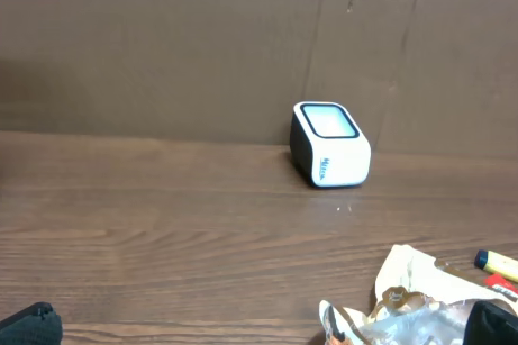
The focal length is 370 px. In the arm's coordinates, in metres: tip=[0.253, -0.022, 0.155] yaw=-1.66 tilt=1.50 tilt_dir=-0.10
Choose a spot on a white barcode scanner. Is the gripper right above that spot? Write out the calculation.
White barcode scanner: at (329, 147)
Spot straight below the gripper: below the image
Error right in the image ≈ 0.111 m
Error up in the image ≈ 0.386 m
Image right, in the arm's axes = (cos(yaw), sin(yaw)) = (cos(-1.66), sin(-1.66)) = (-0.089, -0.996)
Image up, in the arm's axes = (-sin(yaw), cos(yaw)) = (0.996, -0.089)
Move = error right × image right + error up × image up = 0.111 × (-0.089, -0.996) + 0.386 × (0.996, -0.089) = (0.375, -0.145) m
New position = tip + move = (0.253, -0.022) + (0.375, -0.145) = (0.628, -0.167) m
Distance to move = √(0.375² + (-0.145)²) = 0.402 m
Lined up (within 0.02 m)? 0.402 ≥ 0.02, so no
